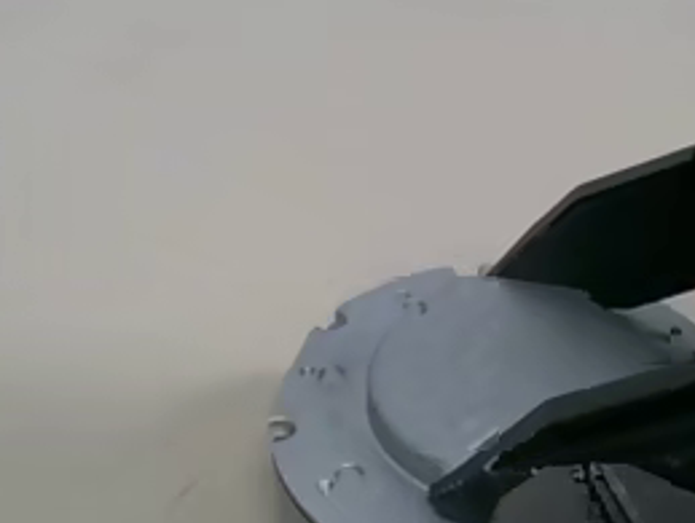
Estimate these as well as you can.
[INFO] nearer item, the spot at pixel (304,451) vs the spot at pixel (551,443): spot at pixel (551,443)
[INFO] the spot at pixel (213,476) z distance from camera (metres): 0.220
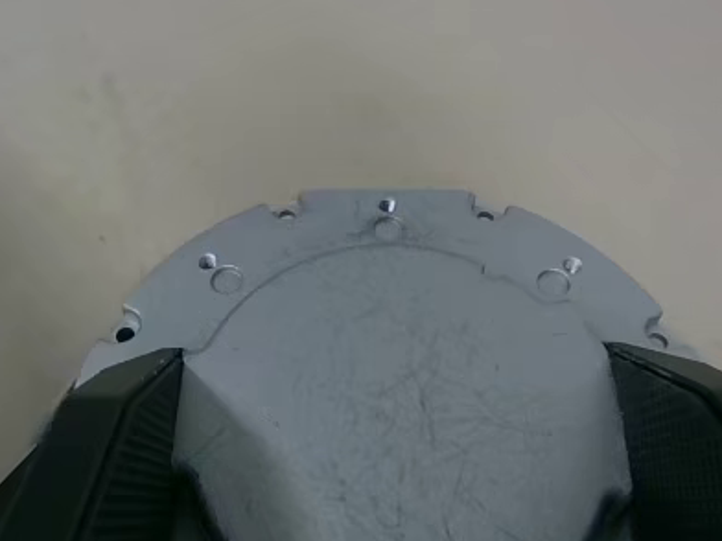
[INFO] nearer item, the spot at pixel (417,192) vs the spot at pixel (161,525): spot at pixel (161,525)
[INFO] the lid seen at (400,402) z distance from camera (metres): 0.094
